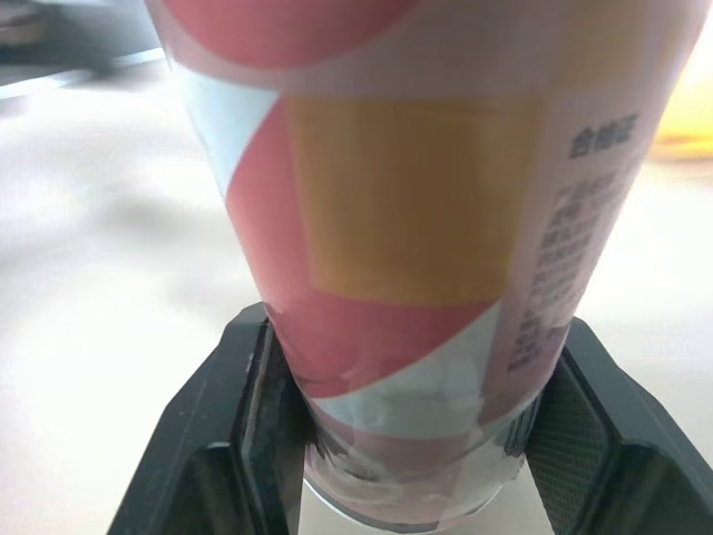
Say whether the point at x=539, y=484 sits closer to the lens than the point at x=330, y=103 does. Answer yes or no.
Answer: No
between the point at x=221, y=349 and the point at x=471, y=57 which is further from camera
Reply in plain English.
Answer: Of the point at x=221, y=349 and the point at x=471, y=57, the more remote from the camera is the point at x=221, y=349.
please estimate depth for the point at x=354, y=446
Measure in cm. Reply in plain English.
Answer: The point at x=354, y=446 lies at roughly 6.3 cm from the camera.
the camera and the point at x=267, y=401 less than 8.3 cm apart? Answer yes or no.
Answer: Yes
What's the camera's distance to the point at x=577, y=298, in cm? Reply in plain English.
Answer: From the lens, the point at x=577, y=298 is about 6.0 cm away.
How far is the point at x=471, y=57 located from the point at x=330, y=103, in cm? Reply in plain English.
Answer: In the real scene, the point at x=471, y=57 and the point at x=330, y=103 are separated by 1.4 cm, point to point.
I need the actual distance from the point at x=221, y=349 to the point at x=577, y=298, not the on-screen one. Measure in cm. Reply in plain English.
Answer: The actual distance between the point at x=221, y=349 and the point at x=577, y=298 is close to 5.3 cm.
